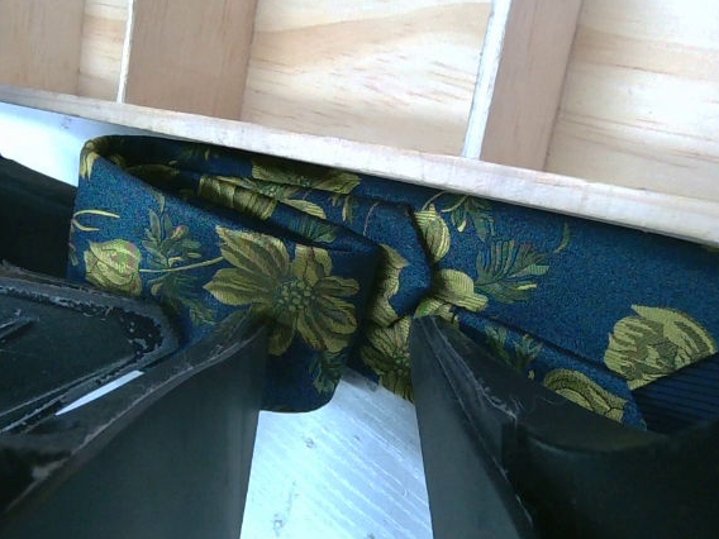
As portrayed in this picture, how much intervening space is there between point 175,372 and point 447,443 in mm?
51

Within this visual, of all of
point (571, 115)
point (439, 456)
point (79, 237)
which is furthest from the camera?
point (79, 237)

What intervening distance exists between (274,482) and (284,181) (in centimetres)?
10.8

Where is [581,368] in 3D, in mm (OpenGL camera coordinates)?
(52, -23, -130)

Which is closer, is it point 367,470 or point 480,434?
point 480,434

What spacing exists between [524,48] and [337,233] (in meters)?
0.068

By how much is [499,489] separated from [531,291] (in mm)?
74

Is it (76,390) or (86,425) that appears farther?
(76,390)

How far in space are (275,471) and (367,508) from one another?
0.039 m

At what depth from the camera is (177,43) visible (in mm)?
165

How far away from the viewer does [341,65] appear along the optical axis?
0.169 m

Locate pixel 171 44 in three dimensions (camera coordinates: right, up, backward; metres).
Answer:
(-0.057, 0.068, -0.164)

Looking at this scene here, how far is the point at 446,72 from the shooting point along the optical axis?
0.151m

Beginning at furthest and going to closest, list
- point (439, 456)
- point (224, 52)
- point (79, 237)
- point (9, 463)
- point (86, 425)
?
point (224, 52) > point (79, 237) > point (439, 456) > point (86, 425) > point (9, 463)

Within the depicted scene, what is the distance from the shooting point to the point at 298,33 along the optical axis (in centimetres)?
17.8

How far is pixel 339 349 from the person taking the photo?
0.148m

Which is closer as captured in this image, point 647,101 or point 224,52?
point 647,101

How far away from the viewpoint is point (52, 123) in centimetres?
26.9

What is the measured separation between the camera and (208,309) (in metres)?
0.147

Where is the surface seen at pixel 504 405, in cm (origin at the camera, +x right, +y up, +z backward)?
(2.2, -2.1, -8.4)

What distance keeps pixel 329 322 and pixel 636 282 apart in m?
0.074

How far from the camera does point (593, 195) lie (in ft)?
0.293

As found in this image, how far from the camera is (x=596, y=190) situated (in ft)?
0.292
